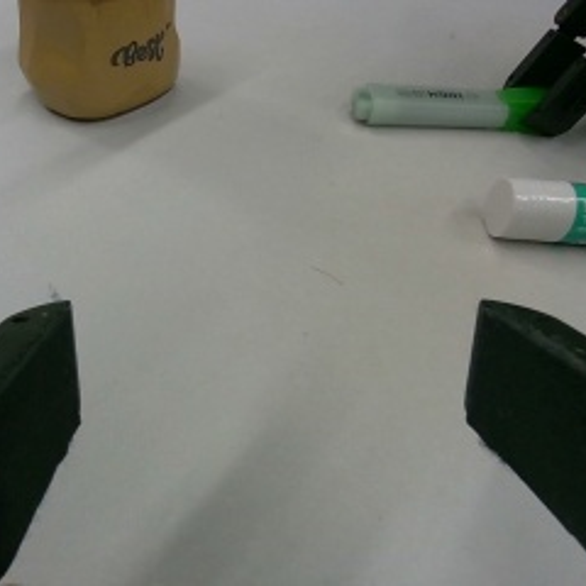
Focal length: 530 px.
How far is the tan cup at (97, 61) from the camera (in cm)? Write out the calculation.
Actual size ≈ 8.0 cm
Edges: (20, 61), (179, 61)
Size in pixels = 179 - 20 = 159 px
Depth = focal length × actual size / size in pixels = 530 × 8.0 / 159 = 26.7 cm
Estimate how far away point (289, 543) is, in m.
0.140
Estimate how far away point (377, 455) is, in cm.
15.8
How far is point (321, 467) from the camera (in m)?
0.155
